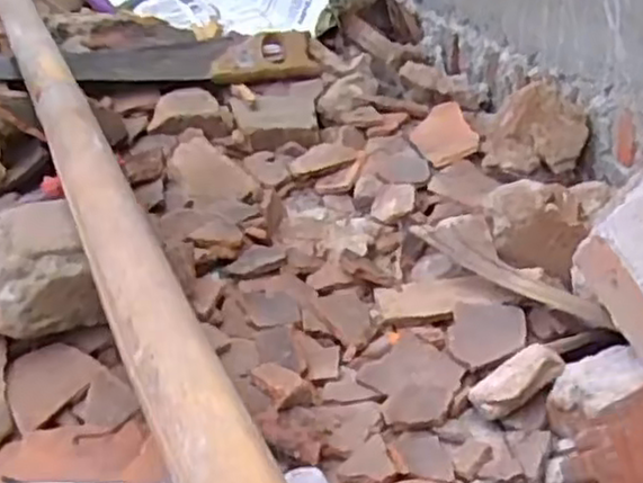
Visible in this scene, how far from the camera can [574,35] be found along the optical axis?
1.06 m

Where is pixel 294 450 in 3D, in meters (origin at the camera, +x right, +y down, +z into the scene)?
(-0.021, 0.160, 0.627)

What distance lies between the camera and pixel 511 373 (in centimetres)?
68.3

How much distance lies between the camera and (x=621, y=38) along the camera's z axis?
0.97 metres

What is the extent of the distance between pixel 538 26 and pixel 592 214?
364 millimetres

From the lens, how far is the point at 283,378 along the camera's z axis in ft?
2.24

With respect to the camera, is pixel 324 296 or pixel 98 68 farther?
pixel 98 68

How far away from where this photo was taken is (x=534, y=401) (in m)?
0.68

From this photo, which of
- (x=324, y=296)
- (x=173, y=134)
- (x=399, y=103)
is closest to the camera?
(x=324, y=296)

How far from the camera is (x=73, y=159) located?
2.449 ft

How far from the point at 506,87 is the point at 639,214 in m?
0.64

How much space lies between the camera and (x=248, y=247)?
88.4cm

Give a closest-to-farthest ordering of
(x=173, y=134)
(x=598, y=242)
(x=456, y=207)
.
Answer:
1. (x=598, y=242)
2. (x=456, y=207)
3. (x=173, y=134)

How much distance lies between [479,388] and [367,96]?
62.6 centimetres

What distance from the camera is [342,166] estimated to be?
105.2cm

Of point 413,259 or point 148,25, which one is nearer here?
point 413,259

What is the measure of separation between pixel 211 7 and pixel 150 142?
19.63 inches

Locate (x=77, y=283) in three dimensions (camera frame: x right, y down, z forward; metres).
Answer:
(-0.216, 0.037, 0.713)

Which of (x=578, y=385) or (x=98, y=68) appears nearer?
(x=578, y=385)

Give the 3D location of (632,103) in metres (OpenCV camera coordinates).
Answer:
(0.374, -0.167, 0.968)

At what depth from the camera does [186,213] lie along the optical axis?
3.075 feet

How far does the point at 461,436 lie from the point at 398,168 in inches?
18.42

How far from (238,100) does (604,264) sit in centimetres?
65.7
